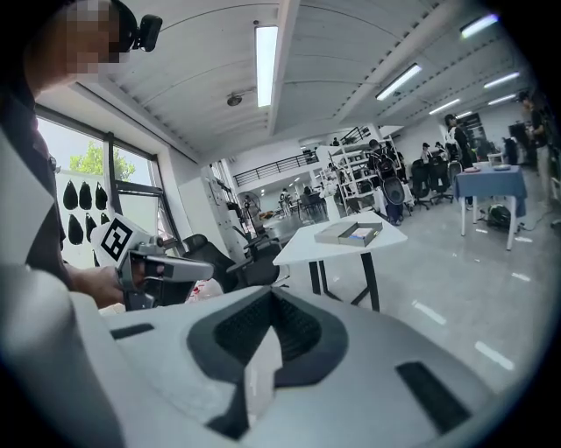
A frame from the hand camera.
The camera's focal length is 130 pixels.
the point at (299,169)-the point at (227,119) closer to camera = point at (227,119)
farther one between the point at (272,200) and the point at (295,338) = point at (272,200)
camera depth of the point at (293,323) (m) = 0.08
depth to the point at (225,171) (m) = 3.87
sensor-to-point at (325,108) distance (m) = 2.26
